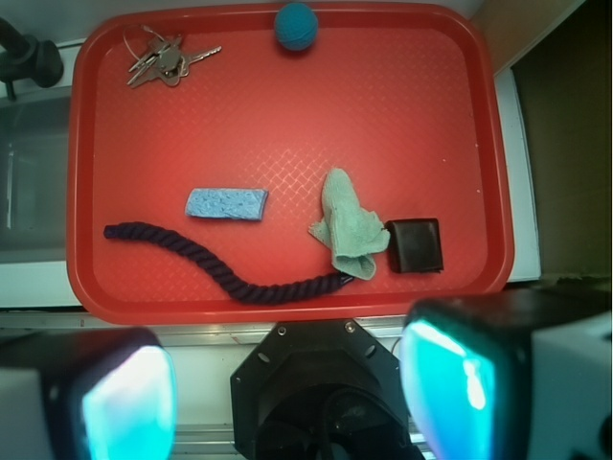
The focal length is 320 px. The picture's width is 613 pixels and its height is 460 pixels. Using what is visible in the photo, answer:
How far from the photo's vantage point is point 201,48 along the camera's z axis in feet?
1.048

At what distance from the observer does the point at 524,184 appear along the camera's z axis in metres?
0.322

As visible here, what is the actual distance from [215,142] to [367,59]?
0.179m

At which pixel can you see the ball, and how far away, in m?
[296,25], 0.297 m

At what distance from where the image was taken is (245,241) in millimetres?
306

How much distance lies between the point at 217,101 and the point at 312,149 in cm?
10.8

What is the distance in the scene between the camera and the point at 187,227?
30.7 centimetres

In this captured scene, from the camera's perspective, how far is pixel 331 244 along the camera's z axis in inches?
11.60

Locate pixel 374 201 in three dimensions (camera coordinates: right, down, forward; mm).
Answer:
(82, -32, 311)

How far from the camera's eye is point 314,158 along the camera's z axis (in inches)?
12.34

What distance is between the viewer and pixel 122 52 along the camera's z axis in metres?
0.318

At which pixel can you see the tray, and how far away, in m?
[287, 311], 0.285 m

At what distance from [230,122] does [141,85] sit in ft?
0.336

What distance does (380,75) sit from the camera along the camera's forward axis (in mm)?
322

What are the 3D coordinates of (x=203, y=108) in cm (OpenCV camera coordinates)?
(-8.9, -12.7, 31.6)

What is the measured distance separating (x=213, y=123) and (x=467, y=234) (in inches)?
10.96
